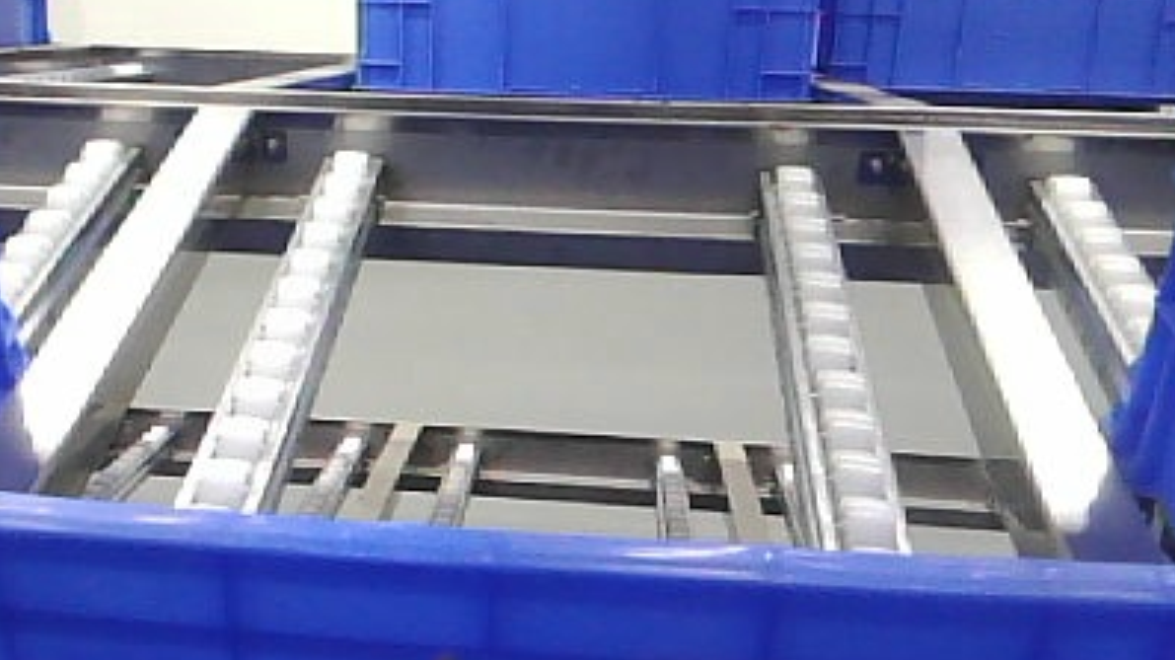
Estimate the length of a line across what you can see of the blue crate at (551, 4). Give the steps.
True size ≈ 42.2 cm
Edges: (358, 3), (814, 8)
Size in pixels = √((814 - 358)² + (8 - 3)²) = 456 px
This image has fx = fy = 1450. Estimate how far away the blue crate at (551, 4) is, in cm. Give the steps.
Distance = focal length · true size / size in pixels = 1450 · 42.2 / 456 = 134.2 cm
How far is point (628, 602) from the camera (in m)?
0.368
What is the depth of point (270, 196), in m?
1.050
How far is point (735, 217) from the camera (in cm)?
102.1
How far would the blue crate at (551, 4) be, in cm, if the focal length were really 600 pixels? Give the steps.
Distance = focal length · true size / size in pixels = 600 · 42.2 / 456 = 55.5 cm
